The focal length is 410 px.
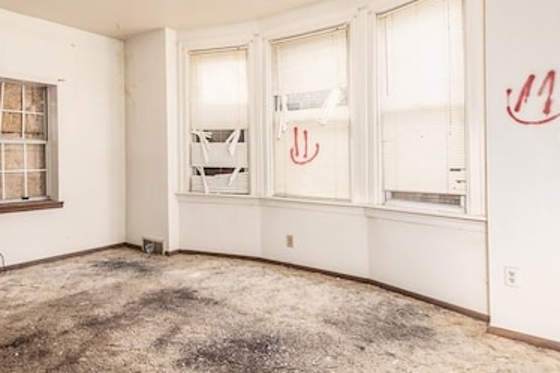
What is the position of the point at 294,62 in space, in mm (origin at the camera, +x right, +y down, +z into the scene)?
(125, -1283, 4195)

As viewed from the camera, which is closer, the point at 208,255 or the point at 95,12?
the point at 95,12

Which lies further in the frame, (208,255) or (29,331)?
(208,255)

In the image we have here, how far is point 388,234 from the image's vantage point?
3.73 metres

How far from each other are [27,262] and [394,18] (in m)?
4.22

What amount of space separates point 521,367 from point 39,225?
4125 millimetres

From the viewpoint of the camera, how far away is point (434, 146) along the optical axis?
11.2ft

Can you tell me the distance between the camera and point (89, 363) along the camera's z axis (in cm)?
222

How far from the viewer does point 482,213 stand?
3.15 metres

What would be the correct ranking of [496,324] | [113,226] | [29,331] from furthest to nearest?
[113,226] → [496,324] → [29,331]

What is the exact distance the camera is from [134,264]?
4.23 metres

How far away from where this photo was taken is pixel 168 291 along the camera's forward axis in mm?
3460

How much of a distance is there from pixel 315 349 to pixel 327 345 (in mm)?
104

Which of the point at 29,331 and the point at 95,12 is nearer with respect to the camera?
the point at 29,331

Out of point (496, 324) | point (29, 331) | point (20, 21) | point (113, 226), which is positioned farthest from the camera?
point (113, 226)

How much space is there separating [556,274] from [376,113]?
64.9 inches

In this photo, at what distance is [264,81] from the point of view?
4332 millimetres

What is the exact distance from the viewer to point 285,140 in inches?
169

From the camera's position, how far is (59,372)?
6.92ft

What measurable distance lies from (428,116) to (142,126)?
3079mm

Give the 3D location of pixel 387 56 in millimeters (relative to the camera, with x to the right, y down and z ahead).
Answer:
(888, -1133, 3654)

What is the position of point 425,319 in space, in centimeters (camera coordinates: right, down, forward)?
(96, 90, 318)

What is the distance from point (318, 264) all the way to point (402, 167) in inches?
49.3
